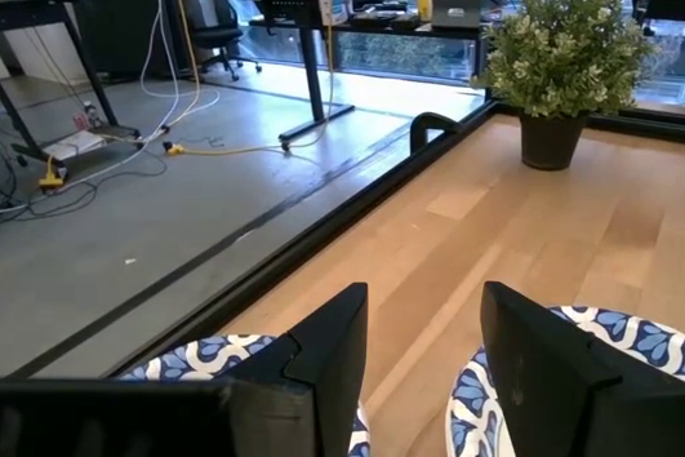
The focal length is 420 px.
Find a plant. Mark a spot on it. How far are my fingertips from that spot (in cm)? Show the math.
Where the fingertips would meet: pixel (428, 301), depth ≈ 11.0 cm
Plant: pixel (570, 50), depth ≈ 44.8 cm
Ahead = object depth - fingertip depth = 44.8 - 11.0 = 33.8 cm
Right of the fingertips ≈ 18.6 cm
Down from the fingertips ≈ -21.1 cm
Straight-line distance = √(ahead² + right² + down²) = √(33.8² + 18.6² + (-21.1)²) = 44.0 cm
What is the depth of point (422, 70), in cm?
360.0
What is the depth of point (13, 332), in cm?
154.4
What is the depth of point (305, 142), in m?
2.912
